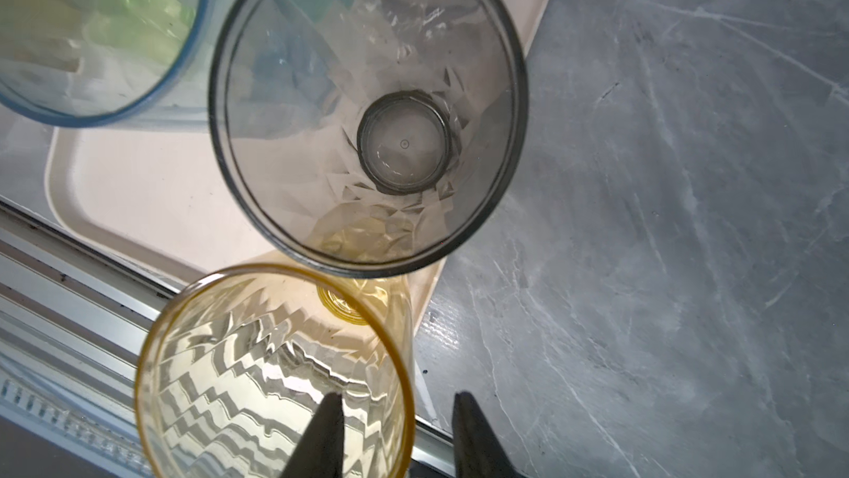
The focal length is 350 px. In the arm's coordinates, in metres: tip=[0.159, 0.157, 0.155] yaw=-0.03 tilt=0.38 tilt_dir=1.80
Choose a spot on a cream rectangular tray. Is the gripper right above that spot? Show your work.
Cream rectangular tray: at (138, 195)
Spot straight below the gripper: (402, 395)
Offset right in the image ≈ -0.197 m
Offset up in the image ≈ 0.043 m
Image right, in the arm's axes = (cos(yaw), sin(yaw)) = (cos(-0.03), sin(-0.03)) = (1.000, -0.030)
Image up, in the arm's axes = (-sin(yaw), cos(yaw)) = (0.030, 1.000)
Move = offset right · image right + offset up · image up = -0.197 · (1.000, -0.030) + 0.043 · (0.030, 1.000) = (-0.196, 0.049) m
New position = tip + move = (0.159, 0.157) + (-0.196, 0.049) = (-0.037, 0.206) m
Distance to move = √((-0.196)² + 0.049²) = 0.202 m
Lined up (within 0.02 m)? 0.202 ≥ 0.02, so no
